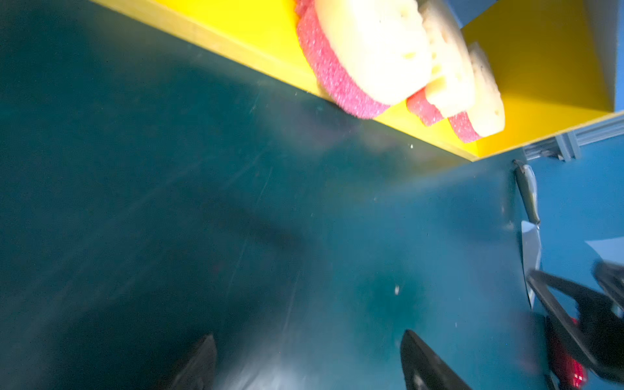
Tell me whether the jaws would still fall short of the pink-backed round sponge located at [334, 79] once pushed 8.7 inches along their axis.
No

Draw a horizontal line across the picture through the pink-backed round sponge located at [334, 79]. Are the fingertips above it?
No

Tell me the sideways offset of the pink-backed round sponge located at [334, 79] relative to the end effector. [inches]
0.8 inches right

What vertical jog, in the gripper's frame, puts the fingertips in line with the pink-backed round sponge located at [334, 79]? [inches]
3.9 inches up

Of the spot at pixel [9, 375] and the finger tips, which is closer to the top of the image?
The finger tips

